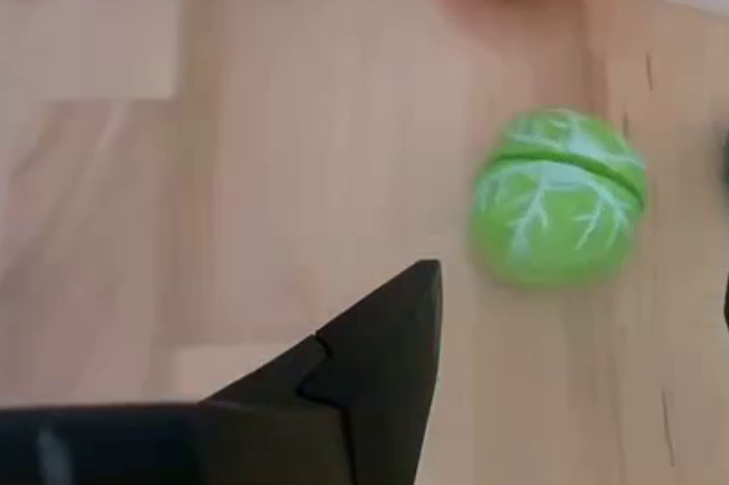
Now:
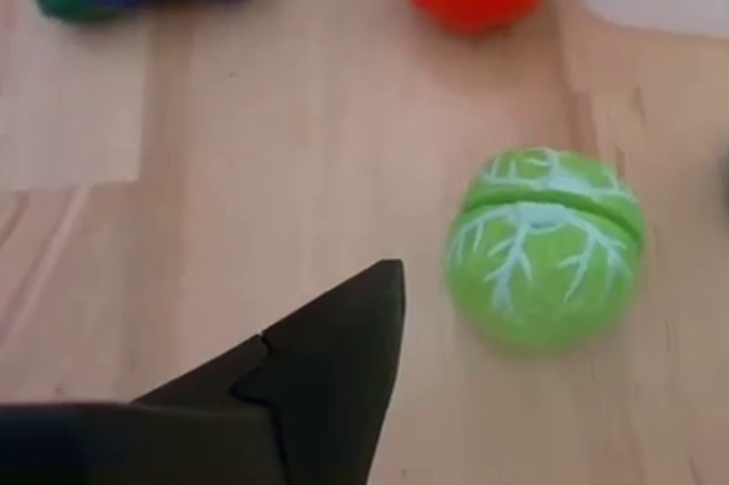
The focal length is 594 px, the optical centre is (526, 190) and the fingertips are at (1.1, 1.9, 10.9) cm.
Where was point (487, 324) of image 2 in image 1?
[506, 266]
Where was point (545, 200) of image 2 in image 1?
[565, 162]
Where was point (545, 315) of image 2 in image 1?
[556, 262]
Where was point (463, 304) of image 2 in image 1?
[486, 246]
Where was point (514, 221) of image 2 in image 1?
[536, 178]
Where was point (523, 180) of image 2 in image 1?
[546, 140]
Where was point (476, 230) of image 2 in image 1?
[500, 182]
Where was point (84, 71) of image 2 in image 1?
out of view
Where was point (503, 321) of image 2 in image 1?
[520, 264]
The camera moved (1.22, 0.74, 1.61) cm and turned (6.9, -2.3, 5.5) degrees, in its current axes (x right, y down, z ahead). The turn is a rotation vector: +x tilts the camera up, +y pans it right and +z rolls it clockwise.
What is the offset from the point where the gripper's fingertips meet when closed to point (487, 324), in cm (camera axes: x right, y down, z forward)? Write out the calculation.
Match in image 1: (506, 266)
Lens distortion: small
With the camera's turn undone = (506, 266) rotated by (-6.9, 2.3, -5.5) degrees = (541, 341)
Shift in x = 541 - 487 = 54 px
Pixels from centre = 541 - 526 = 15 px
Depth = (focal length * move right - pixels from centre * move ahead) / shift = (594 * 1.22 - 15 * 1.61) / 54 = (724.68 - 24.15) / 54 = 700.53 / 54 = 13.0 cm
Right of the camera = (x - centre x) * depth / focal length = (487 - 526) * 13.0 / 594 = -0.9 cm
Down from the camera = (y - centre y) * depth / focal length = (324 - 190) * 13.0 / 594 = 2.9 cm
Offset = (right, down, depth) - fingertips = (-0.9, 2.9, 13.0) - (1.1, 1.9, 10.9) = (-2.0, 1.0, 2.1) cm
Would the fingertips close on that exact spot? no
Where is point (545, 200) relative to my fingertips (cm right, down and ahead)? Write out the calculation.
Match in image 1: (565, 162)
Lens distortion: small
With the camera's turn undone = (565, 162) rotated by (-6.9, 2.3, -5.5) degrees = (590, 229)
Shift in x = 590 - 545 = 45 px
Pixels from centre = 590 - 526 = 64 px
Depth = (focal length * move right - pixels from centre * move ahead) / shift = (594 * 1.22 - 64 * 1.61) / 45 = (724.68 - 103.04) / 45 = 621.64 / 45 = 13.8 cm
Right of the camera = (x - centre x) * depth / focal length = (545 - 526) * 13.8 / 594 = 0.4 cm
Down from the camera = (y - centre y) * depth / focal length = (200 - 190) * 13.8 / 594 = 0.2 cm
Offset = (right, down, depth) - fingertips = (0.4, 0.2, 13.8) - (1.1, 1.9, 10.9) = (-0.7, -1.7, 2.9) cm
Would the fingertips close on that exact spot? no
